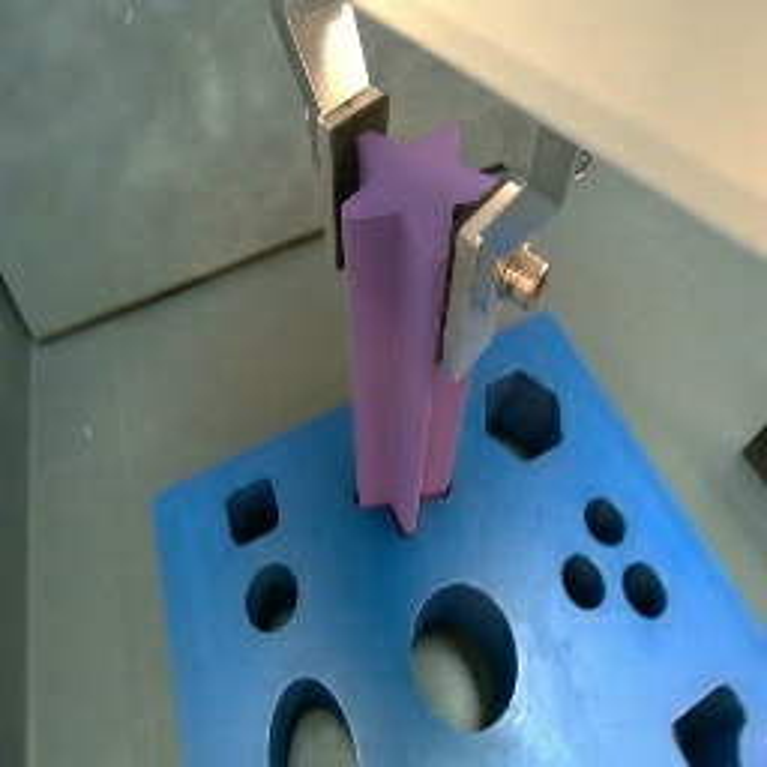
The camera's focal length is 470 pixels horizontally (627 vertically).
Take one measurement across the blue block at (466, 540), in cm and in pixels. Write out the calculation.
Real size ≈ 24.0 cm
Edges: (160, 540), (699, 540)
Size in pixels = 699 − 160 = 539 px
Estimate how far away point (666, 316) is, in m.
0.338
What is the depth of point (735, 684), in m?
0.179
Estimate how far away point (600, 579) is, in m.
0.200
